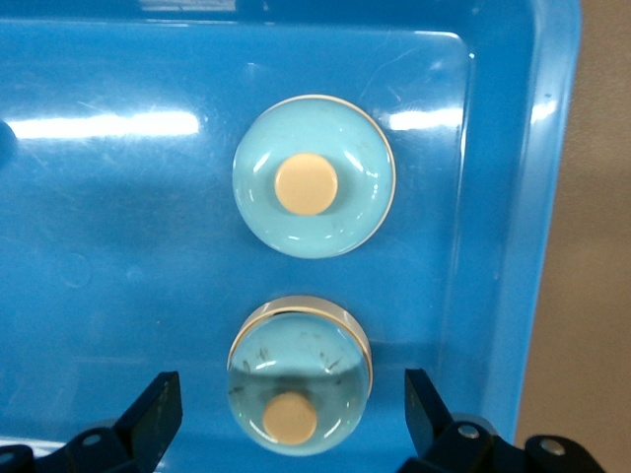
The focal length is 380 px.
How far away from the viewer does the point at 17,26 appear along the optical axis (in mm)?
157

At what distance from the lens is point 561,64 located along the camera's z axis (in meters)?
0.12

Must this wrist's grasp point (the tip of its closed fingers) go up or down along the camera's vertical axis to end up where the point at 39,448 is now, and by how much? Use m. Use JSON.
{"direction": "down", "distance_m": 0.050}

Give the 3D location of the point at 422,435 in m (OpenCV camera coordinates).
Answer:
(0.034, 0.065, 0.125)

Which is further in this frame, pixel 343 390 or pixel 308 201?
pixel 343 390

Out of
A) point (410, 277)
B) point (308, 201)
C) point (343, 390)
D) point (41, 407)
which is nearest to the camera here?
point (308, 201)

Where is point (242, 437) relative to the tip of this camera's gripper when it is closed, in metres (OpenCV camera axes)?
(-0.027, 0.039, 0.025)

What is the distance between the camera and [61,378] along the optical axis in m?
0.19

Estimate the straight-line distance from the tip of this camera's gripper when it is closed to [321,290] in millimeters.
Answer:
39

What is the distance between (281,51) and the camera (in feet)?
0.50

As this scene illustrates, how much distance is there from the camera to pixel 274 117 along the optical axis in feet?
0.43

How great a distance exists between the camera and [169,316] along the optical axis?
179 millimetres

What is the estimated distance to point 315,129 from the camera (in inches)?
4.91

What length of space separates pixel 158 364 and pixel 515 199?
0.564 ft

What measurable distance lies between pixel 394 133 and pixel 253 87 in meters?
0.06

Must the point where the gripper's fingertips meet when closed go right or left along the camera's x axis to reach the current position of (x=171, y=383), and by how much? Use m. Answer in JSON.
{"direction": "left", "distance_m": 0.043}

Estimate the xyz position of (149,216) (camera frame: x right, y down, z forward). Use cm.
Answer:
(-7.5, -1.0, 17.0)

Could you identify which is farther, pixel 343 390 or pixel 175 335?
pixel 175 335

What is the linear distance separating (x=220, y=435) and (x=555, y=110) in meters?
0.20

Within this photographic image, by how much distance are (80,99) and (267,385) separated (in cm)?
14.3

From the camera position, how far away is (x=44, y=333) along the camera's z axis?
0.606ft

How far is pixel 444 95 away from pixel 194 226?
11.8cm

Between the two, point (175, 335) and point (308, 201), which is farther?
point (175, 335)

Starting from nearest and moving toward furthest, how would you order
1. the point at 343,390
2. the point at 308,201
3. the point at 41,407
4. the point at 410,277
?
the point at 308,201, the point at 343,390, the point at 410,277, the point at 41,407

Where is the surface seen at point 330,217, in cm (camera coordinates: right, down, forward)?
(0.4, -0.7, 12.7)

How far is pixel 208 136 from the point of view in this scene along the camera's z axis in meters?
0.16

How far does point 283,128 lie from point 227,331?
100mm
